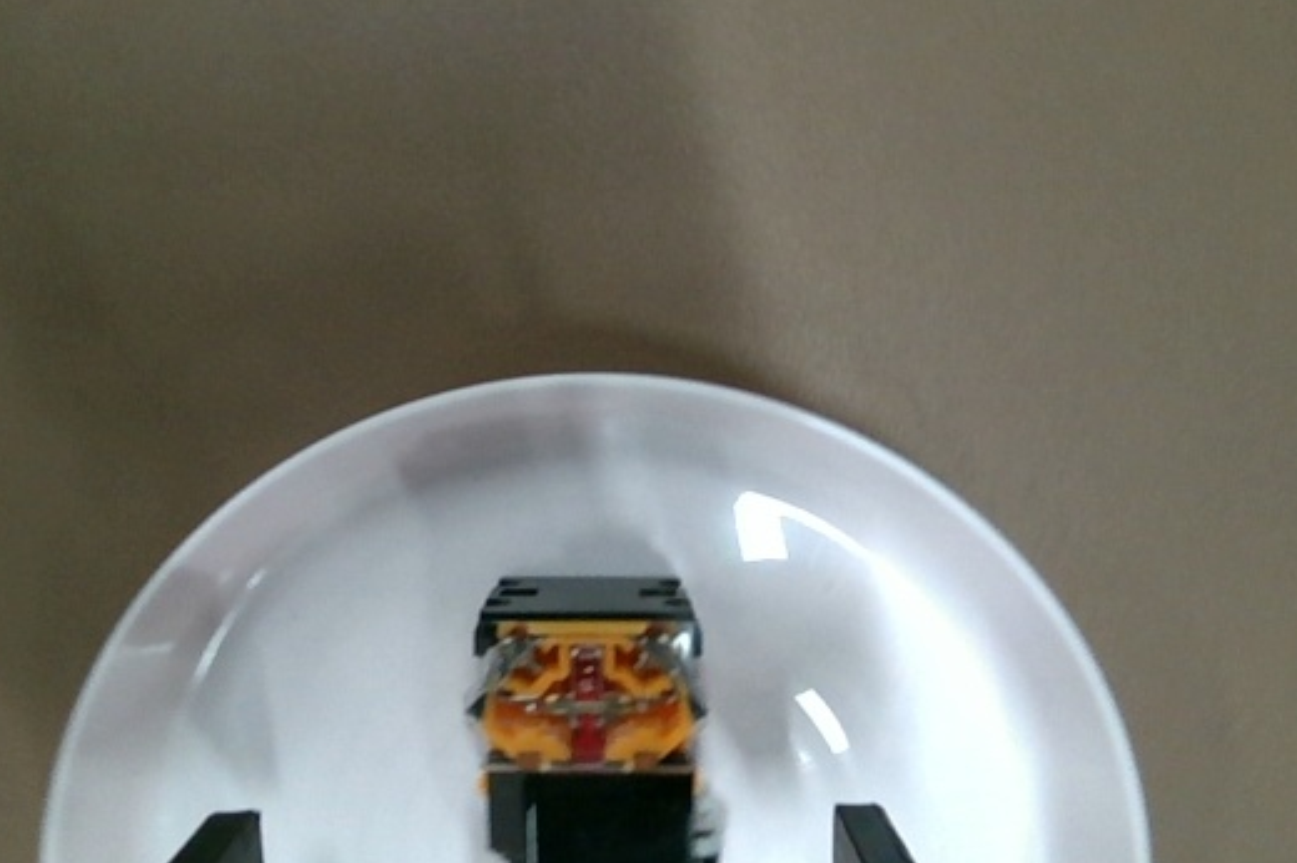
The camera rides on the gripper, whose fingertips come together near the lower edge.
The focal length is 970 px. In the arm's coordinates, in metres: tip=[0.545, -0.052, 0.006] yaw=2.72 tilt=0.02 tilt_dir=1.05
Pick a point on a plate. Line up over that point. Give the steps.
Plate: pixel (891, 662)
Going straight down, the gripper lands at: (547, 824)
Gap right in the picture ~ 0.060 m
Gap up in the picture ~ 0.026 m
Picture right, in the arm's axes = (cos(yaw), sin(yaw)) = (cos(2.72), sin(2.72)) = (-0.912, 0.409)
Picture up, in the arm's axes = (-sin(yaw), cos(yaw)) = (-0.409, -0.912)
Move = gap right * picture right + gap up * picture up = 0.060 * (-0.912, 0.409) + 0.026 * (-0.409, -0.912) = (-0.065, 0.001) m
New position = tip + move = (0.545, -0.052) + (-0.065, 0.001) = (0.480, -0.051) m
Distance to move = sqrt((-0.065)**2 + 0.001**2) = 0.065 m
Lined up to begin with (within 0.02 m)? 0.065 >= 0.02, so no
